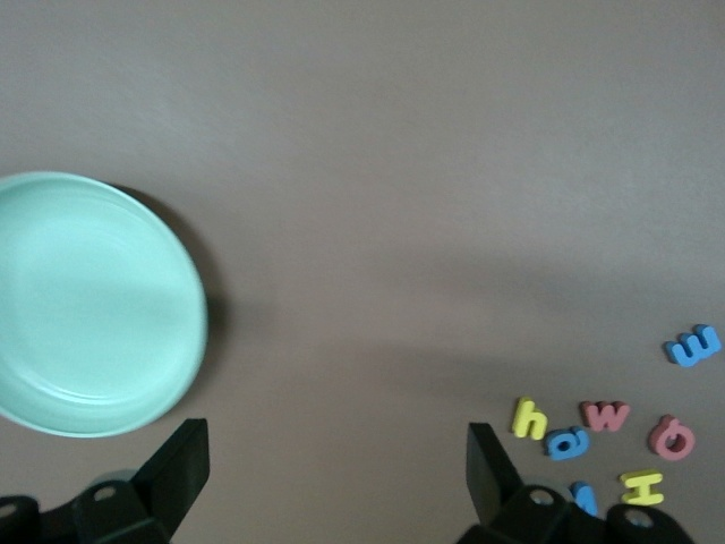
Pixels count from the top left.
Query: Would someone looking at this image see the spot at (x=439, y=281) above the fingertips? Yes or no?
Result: yes
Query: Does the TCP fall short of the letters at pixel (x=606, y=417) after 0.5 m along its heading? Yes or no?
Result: no
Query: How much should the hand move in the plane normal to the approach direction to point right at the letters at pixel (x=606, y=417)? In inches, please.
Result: right by 8.3 in and down by 2.9 in
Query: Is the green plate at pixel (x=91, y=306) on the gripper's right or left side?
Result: left
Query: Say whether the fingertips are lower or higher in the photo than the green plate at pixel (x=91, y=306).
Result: lower
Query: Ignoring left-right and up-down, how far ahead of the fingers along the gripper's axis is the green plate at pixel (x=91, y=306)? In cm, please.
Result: 17.7 cm
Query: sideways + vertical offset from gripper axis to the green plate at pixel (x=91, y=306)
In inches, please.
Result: left by 8.0 in and up by 0.9 in
